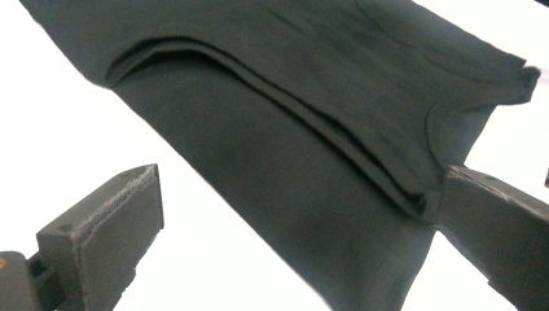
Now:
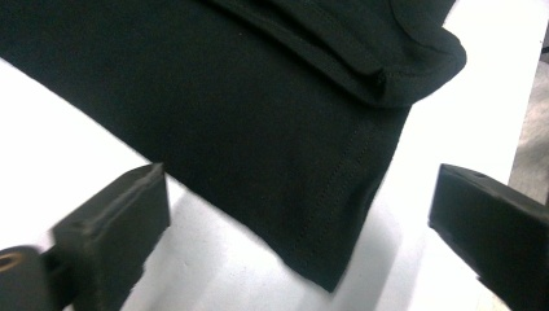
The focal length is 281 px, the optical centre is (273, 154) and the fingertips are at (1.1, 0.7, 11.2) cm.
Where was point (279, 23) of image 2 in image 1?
[348, 142]
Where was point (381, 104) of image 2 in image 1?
[420, 218]
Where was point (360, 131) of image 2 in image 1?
[402, 234]
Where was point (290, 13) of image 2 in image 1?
[358, 137]
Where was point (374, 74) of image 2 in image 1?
[417, 195]
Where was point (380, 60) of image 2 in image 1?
[419, 182]
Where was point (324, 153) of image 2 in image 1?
[375, 247]
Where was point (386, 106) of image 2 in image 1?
[423, 220]
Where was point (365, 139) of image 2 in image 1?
[406, 241]
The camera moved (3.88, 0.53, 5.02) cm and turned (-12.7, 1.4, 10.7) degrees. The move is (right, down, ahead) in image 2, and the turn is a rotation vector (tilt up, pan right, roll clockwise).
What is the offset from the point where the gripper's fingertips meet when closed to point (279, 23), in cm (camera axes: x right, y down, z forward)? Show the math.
In image 1: (348, 142)
Lens distortion: small
Corrected for the turn = (348, 142) rotated by (12.7, -1.4, -10.7) degrees = (334, 65)
Disparity in x = 334 - 279 = 55 px
Pixels from centre = 334 - 273 = 61 px
Depth = (focal length * move right - pixels from centre * move ahead) / disparity = (281 * 3.88 - 61 * 5.02) / 55 = (1090.28 - 306.22) / 55 = 784.06 / 55 = 14.3 cm
Right of the camera = (x - centre x) * depth / focal length = (279 - 273) * 14.3 / 281 = 0.3 cm
Down from the camera = (y - centre y) * depth / focal length = (23 - 154) * 14.3 / 281 = -6.7 cm
Offset = (right, down, depth) - fingertips = (0.3, -6.7, 14.3) - (1.1, 0.7, 11.2) = (-0.8, -7.4, 3.1) cm
Between the fingers? no
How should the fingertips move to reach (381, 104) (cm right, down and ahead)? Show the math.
In image 1: (420, 218)
Lens distortion: small
Corrected for the turn = (420, 218) rotated by (12.7, -1.4, -10.7) degrees = (413, 128)
Disparity in x = 413 - 381 = 32 px
Pixels from centre = 413 - 273 = 140 px
Depth = (focal length * move right - pixels from centre * move ahead) / disparity = (281 * 3.88 - 140 * 5.02) / 32 = (1090.28 - 702.8) / 32 = 387.48 / 32 = 12.1 cm
Right of the camera = (x - centre x) * depth / focal length = (381 - 273) * 12.1 / 281 = 4.7 cm
Down from the camera = (y - centre y) * depth / focal length = (104 - 154) * 12.1 / 281 = -2.2 cm
Offset = (right, down, depth) - fingertips = (4.7, -2.2, 12.1) - (1.1, 0.7, 11.2) = (3.6, -2.9, 0.9) cm
Between the fingers? no
